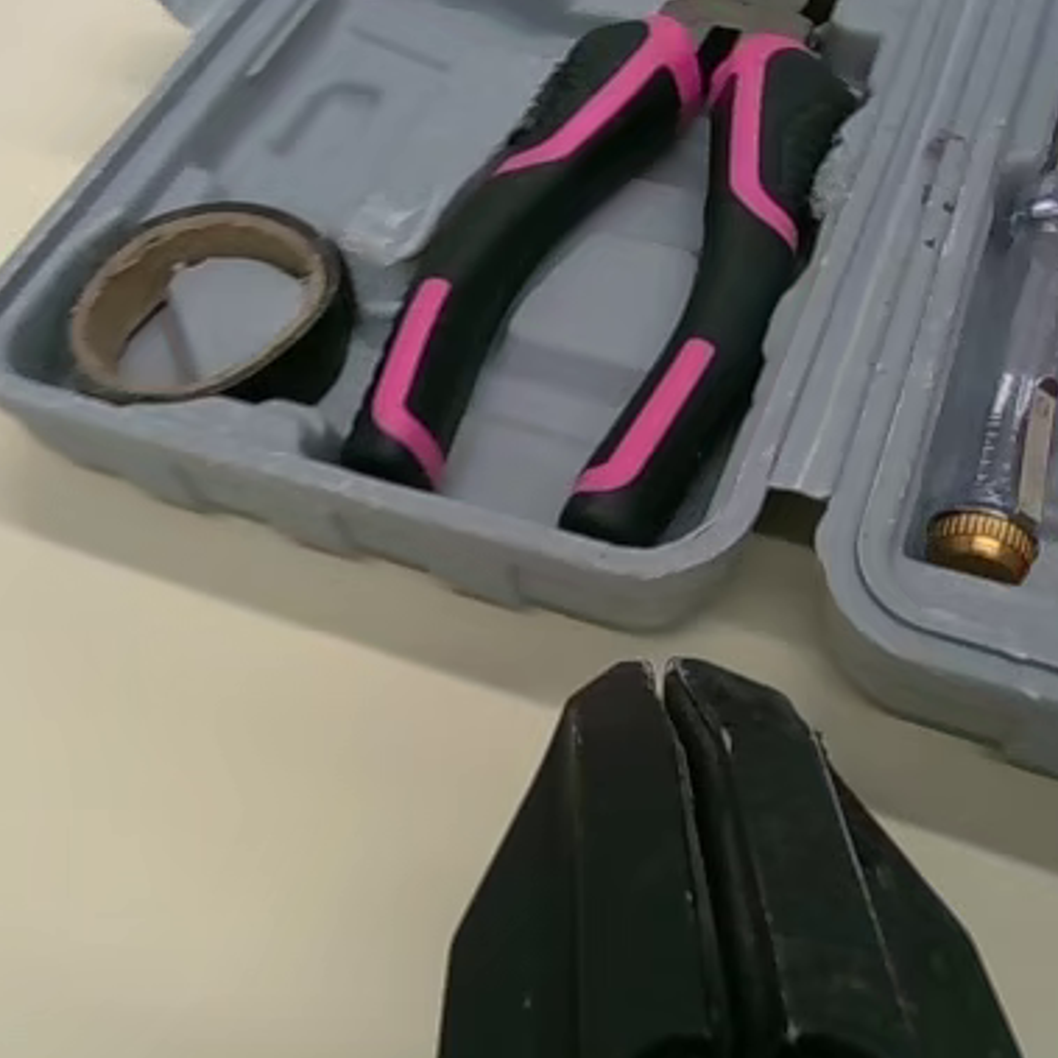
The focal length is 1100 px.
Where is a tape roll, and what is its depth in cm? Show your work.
Position in the image: (127, 291)
Edges: (76, 301), (353, 305)
Size in pixels = √((353 − 76)² + (305 − 301)²) = 277 px
Physical size ≈ 4.2 cm
Depth = focal length × physical size ÷ size in pixels = 1100 × 4.2 ÷ 277 = 16.7 cm
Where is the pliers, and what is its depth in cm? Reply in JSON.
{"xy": [727, 48], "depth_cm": 18.4}
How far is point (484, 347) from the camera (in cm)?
15.9
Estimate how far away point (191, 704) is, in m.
0.145
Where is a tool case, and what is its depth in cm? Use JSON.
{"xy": [344, 85], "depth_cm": 19.5}
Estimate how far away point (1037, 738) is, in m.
0.125
